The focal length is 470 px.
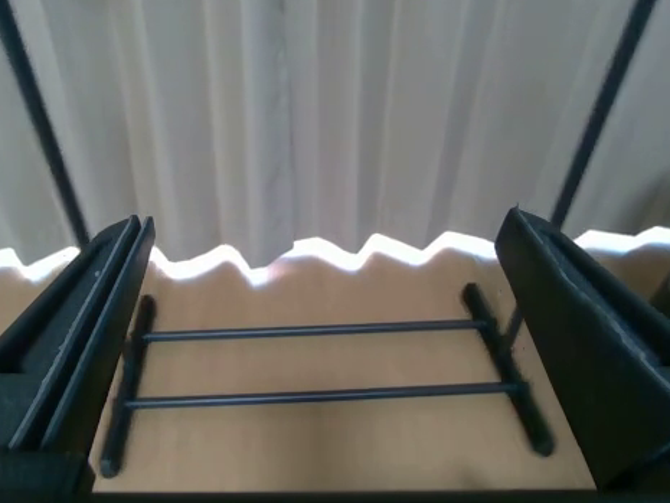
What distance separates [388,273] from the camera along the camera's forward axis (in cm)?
121.8

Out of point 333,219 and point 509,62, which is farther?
point 333,219

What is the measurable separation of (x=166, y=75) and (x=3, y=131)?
38.3 cm

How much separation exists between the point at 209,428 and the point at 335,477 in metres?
0.240

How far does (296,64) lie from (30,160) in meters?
0.629

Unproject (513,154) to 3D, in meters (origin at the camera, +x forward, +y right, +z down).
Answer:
(1.142, 0.407, -0.225)

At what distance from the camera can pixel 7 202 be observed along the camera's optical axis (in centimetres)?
103.1

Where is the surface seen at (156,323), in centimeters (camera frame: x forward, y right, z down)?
(103.6, -40.6, 16.2)

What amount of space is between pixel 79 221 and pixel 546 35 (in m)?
0.929

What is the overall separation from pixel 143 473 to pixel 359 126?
0.794 metres

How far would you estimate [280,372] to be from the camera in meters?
0.955

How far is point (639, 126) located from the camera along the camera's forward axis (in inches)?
44.40

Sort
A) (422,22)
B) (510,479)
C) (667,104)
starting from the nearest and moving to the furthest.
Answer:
(510,479) → (422,22) → (667,104)

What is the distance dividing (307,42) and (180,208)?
473 mm

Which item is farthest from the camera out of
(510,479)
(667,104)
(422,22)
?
(667,104)

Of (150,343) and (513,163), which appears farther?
(513,163)

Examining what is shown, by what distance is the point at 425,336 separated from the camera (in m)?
1.053

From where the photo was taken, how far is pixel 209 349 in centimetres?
98.8

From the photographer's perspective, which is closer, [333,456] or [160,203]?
[333,456]

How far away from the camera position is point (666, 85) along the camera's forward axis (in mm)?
1072

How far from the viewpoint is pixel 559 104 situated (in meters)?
1.072

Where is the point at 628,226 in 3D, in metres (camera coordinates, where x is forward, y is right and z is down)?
(1.325, 0.767, -0.065)

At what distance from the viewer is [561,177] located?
3.911ft
